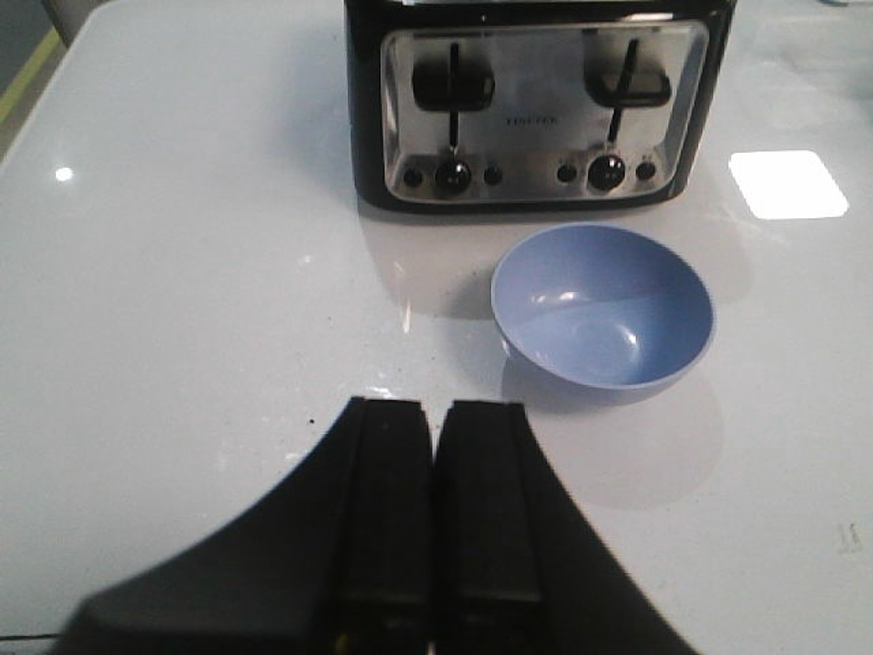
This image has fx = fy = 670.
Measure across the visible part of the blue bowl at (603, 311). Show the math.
Actual size ≈ 13.3 cm
Opposite edges: (496, 271), (708, 342)
Size in pixels = sqrt((708 - 496)^2 + (342 - 271)^2) = 224 px
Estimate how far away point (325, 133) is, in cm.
61.7
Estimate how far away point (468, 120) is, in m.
0.470
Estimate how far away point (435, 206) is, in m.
0.515
